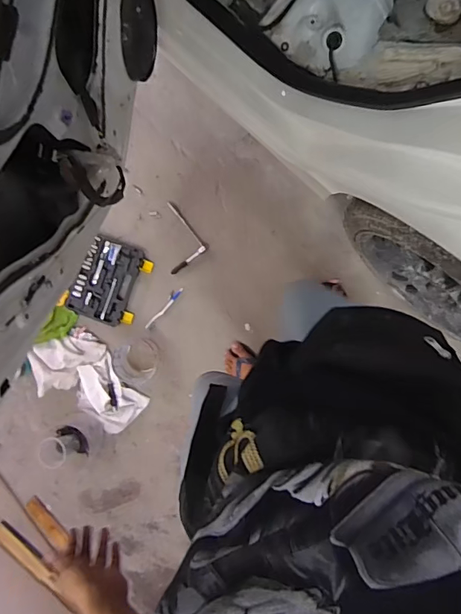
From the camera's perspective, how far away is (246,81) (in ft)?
3.583

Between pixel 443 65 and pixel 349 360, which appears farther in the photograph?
pixel 443 65

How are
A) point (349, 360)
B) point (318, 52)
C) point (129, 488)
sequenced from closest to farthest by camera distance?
point (349, 360)
point (318, 52)
point (129, 488)

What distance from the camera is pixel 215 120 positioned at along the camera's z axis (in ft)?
4.766

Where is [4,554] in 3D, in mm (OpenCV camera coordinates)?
(-828, 908, 1617)

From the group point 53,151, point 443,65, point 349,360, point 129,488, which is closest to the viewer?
point 349,360

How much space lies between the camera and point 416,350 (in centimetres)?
49.4

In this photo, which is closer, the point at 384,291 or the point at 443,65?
the point at 443,65

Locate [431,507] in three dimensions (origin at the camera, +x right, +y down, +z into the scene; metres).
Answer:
(0.121, 0.120, 0.264)

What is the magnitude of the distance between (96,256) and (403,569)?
1.399 metres

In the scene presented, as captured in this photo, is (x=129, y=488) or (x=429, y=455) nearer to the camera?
(x=429, y=455)

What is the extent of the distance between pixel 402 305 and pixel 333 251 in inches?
10.97

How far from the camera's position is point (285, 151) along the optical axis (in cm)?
112.1

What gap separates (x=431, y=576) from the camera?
232 mm

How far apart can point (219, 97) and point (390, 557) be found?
118.5cm

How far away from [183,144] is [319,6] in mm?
604

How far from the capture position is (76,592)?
1.866 ft

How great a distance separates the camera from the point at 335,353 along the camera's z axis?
0.517m

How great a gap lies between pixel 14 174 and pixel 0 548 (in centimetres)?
147.1

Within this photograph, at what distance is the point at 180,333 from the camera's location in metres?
1.512

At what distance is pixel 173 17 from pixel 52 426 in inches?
52.17

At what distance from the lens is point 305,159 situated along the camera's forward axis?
3.497ft

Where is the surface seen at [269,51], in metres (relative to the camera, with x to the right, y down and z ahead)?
(0.094, -0.620, 1.070)
